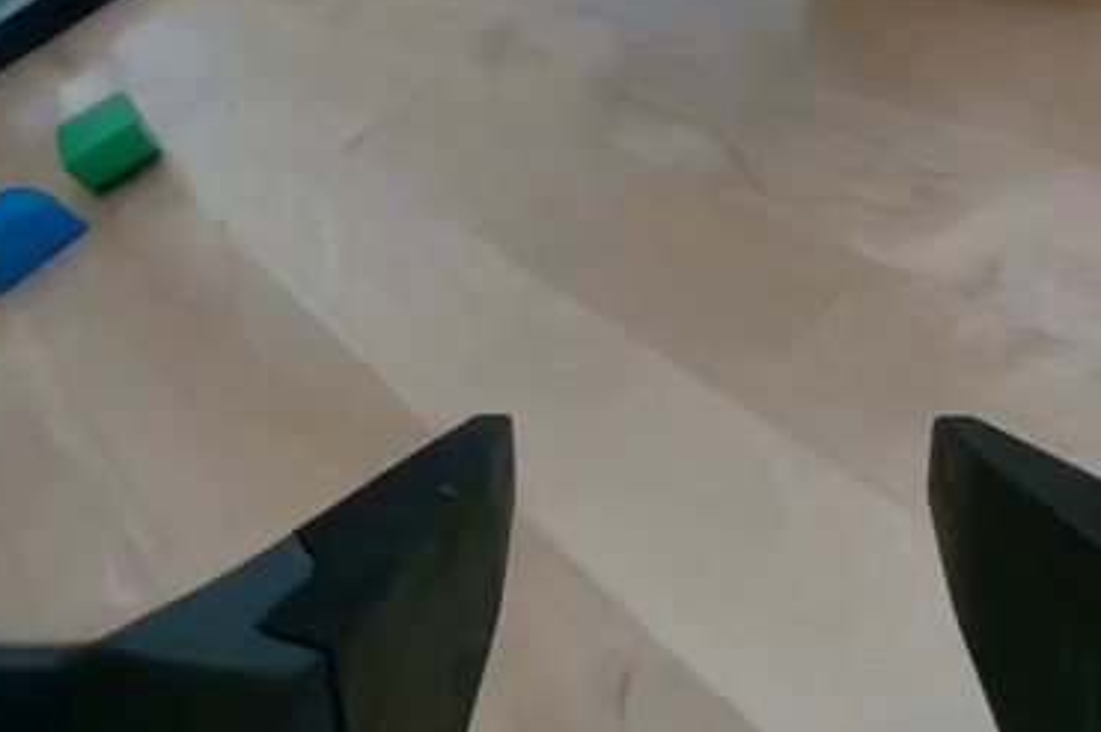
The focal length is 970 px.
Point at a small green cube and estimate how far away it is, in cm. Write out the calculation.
Position in the image: (105, 147)
Edge pixels: (67, 166), (142, 122)
Size in the image = √((142 − 67)² + (166 − 122)²) = 87 px
Actual size ≈ 3.1 cm
Depth = focal length × actual size ÷ size in the image = 970 × 3.1 ÷ 87 = 34.6 cm
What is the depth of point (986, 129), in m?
0.236
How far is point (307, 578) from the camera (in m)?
0.068
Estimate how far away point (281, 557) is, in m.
0.072
